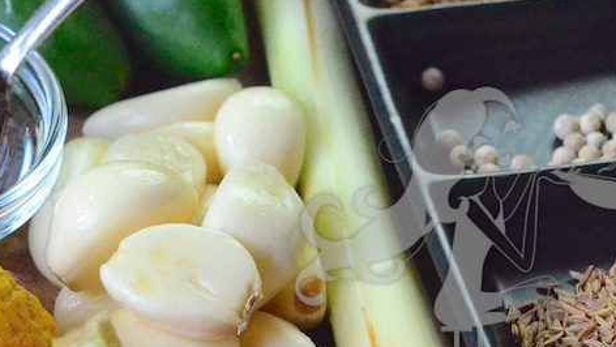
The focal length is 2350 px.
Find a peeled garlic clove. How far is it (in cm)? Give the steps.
Location: (161, 108)
Opposite edges: (82, 129), (242, 86)
Size in the image = √((242 − 82)² + (129 − 86)²) = 166 px
Real size ≈ 3.1 cm
Depth = focal length × real size / size in the image = 2350 × 3.1 / 166 = 43.9 cm
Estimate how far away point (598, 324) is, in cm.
40.8
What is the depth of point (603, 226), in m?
0.43
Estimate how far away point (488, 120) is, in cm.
46.2
